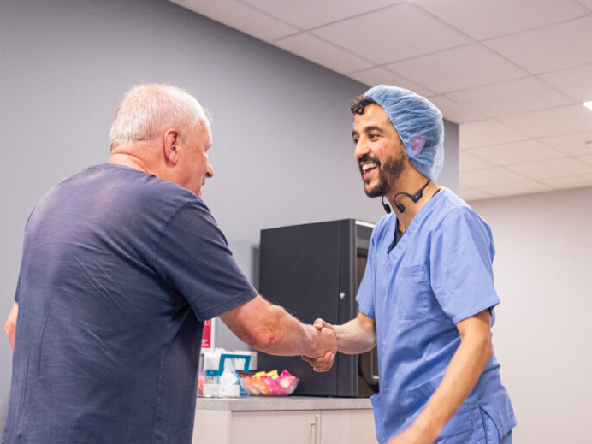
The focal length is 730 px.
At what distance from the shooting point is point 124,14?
3261mm

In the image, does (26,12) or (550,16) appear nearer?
(26,12)

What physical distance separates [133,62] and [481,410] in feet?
7.70

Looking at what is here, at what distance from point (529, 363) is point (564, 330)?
0.47m

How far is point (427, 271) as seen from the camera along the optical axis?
1646 millimetres

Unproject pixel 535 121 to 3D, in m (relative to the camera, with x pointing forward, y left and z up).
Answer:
(5.24, -1.71, 0.72)

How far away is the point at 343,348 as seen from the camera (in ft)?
6.45

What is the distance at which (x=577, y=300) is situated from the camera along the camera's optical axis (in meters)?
6.98

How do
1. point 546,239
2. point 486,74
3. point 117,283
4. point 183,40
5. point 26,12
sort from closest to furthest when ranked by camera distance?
point 117,283 < point 26,12 < point 183,40 < point 486,74 < point 546,239

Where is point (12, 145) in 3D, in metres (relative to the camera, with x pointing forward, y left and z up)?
(2.80, 1.08, 0.29)

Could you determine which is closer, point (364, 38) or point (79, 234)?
point (79, 234)

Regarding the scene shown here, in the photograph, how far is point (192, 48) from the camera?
11.7 feet

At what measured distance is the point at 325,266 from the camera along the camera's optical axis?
135 inches

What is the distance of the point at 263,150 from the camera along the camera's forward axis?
3864 mm

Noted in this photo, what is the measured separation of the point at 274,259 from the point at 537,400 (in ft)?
14.6

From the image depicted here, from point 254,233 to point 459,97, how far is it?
185cm

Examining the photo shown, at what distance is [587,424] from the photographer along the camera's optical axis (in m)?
6.70

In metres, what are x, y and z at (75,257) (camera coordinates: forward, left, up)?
(1.32, 0.40, -0.06)

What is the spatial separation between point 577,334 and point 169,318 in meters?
6.32

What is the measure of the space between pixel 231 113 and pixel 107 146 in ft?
2.55

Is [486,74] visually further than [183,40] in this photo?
Yes

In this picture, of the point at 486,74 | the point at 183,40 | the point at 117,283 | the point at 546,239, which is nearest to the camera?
the point at 117,283

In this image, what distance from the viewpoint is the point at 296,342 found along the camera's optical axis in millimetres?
1625
